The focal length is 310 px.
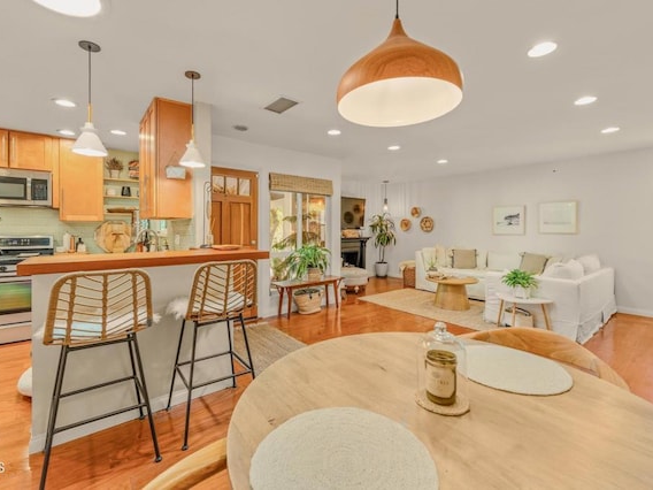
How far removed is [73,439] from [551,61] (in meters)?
4.05

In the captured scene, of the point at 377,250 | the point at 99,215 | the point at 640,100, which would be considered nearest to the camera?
the point at 640,100

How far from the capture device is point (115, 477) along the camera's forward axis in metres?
1.57

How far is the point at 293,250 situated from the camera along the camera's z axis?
4885mm

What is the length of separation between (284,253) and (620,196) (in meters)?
5.24

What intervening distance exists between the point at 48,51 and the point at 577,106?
14.6 feet

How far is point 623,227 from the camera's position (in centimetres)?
473

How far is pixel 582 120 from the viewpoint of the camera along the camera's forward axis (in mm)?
3417

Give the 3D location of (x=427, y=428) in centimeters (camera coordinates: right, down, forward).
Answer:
(26, 47, 79)

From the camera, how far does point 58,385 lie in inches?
60.3

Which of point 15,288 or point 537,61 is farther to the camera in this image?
point 15,288

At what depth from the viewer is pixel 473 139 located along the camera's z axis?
13.7 ft

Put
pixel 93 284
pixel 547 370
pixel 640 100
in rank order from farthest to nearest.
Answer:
pixel 640 100
pixel 93 284
pixel 547 370

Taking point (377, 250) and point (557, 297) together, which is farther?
point (377, 250)

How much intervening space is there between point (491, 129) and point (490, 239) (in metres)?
3.14

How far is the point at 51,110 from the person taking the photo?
3066mm

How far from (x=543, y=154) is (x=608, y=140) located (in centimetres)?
85

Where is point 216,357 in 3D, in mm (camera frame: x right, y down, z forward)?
(-842, 857, 2340)

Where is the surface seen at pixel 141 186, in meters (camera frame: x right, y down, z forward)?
(-1.91, -0.60, 3.16)

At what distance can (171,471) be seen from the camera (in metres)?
0.75

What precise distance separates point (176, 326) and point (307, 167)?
3.31m

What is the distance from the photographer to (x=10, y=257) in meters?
3.45

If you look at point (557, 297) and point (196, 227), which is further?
point (557, 297)
